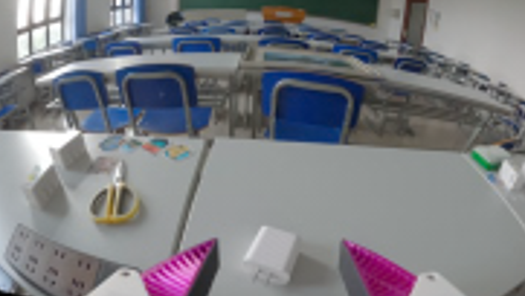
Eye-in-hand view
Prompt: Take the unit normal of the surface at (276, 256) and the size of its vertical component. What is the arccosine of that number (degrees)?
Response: 6

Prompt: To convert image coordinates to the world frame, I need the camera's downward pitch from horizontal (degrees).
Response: 31

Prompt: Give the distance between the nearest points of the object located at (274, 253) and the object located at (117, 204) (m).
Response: 0.165

